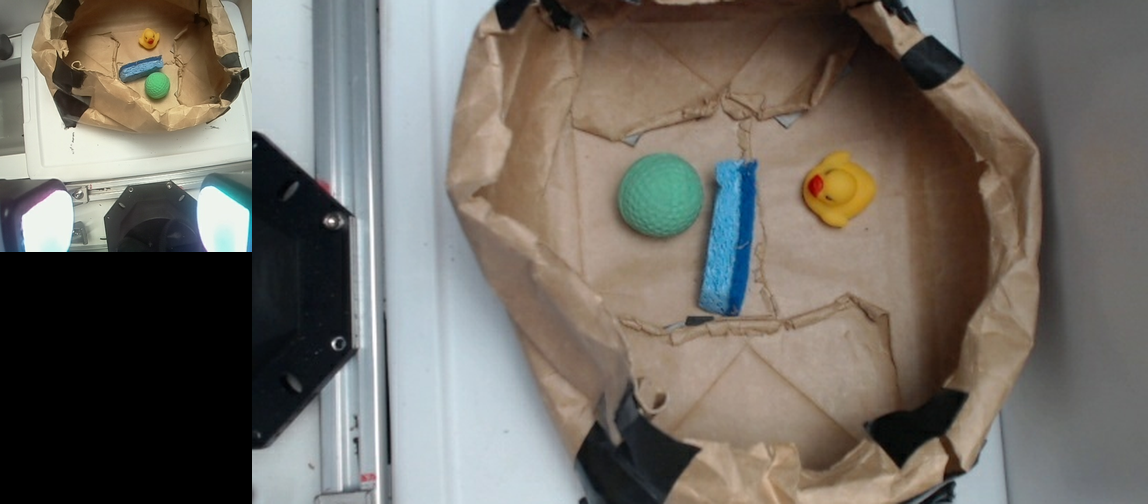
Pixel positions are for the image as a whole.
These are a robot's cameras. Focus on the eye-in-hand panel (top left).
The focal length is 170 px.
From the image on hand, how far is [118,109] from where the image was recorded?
0.199 metres

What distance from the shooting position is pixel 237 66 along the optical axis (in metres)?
0.189

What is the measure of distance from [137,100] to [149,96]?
0.388ft

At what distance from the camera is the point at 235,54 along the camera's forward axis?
0.190 meters

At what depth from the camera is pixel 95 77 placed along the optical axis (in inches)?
6.88

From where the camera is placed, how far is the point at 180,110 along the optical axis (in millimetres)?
180

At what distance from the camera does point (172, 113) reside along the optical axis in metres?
0.180

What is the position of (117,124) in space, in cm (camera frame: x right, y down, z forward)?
(-1.1, -0.2, 22.9)

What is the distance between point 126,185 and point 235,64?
9.16 inches

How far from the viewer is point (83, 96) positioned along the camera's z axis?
20.7 centimetres

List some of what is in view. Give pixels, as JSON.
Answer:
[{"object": "yellow duck", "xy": [149, 38]}, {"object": "blue sponge", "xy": [140, 68]}, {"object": "crumpled brown paper basin", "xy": [129, 112]}, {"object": "green textured ball", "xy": [158, 85]}, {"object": "white lid", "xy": [129, 152]}]

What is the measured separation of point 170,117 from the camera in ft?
0.587

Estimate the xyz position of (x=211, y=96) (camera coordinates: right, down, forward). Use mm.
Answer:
(141, -49, 281)
